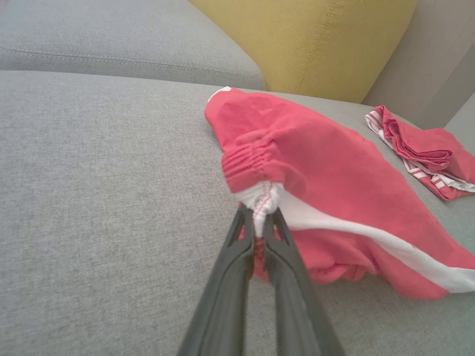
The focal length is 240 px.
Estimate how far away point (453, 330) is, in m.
0.188
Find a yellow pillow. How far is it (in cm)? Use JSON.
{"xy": [307, 39], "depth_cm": 56.0}
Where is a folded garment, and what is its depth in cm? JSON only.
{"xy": [431, 153], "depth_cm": 32.4}
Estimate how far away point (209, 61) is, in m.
0.527
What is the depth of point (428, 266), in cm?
16.0
